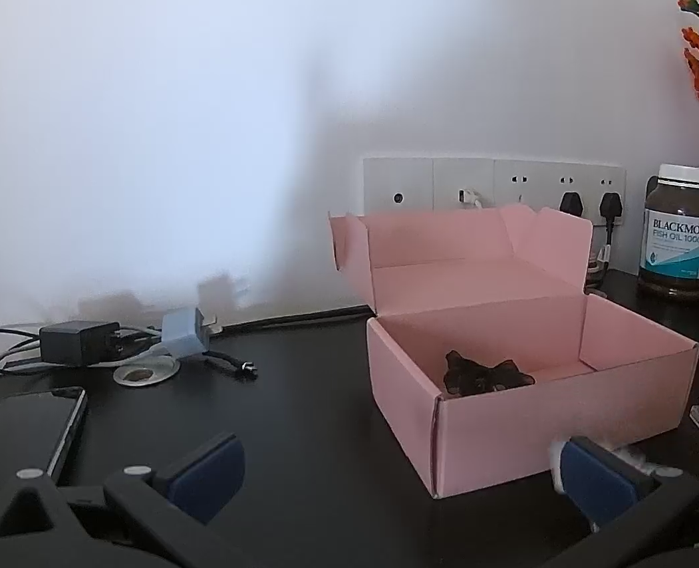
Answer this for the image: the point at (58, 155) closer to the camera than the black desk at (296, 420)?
no
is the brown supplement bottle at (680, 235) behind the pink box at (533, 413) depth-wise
yes
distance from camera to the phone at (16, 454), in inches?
9.3 inches
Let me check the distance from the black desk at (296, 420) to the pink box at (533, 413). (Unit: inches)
6.1 inches
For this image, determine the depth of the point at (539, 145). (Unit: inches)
23.8 inches
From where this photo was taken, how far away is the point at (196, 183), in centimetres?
47.7 centimetres
